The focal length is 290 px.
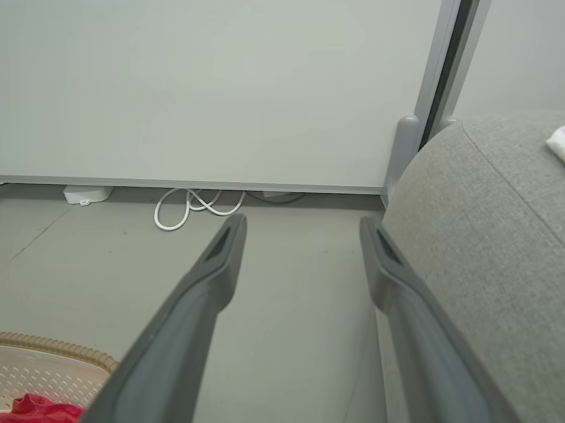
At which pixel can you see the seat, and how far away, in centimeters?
(519, 265), 13.6 centimeters

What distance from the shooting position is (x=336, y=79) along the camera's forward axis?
19.54 inches

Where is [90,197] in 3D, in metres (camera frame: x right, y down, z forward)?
(-0.461, -0.033, 0.721)

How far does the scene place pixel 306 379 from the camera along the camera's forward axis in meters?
0.403

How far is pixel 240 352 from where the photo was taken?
0.437 m

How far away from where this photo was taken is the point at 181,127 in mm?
576

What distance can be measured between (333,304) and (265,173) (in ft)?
0.999

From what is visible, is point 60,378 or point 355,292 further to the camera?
point 355,292

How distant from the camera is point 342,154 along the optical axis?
0.586 meters

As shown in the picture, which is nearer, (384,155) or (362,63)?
(362,63)

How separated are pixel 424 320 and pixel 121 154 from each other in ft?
2.246

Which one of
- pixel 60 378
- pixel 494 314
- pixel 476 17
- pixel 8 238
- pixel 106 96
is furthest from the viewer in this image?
pixel 8 238

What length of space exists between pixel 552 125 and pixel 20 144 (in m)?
0.874

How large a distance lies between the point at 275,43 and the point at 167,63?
189 millimetres

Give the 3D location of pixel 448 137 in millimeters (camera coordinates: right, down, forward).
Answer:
(159, -72, 263)

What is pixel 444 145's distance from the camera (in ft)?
0.839

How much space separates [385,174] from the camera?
0.611 m

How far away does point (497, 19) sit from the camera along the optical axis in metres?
0.415
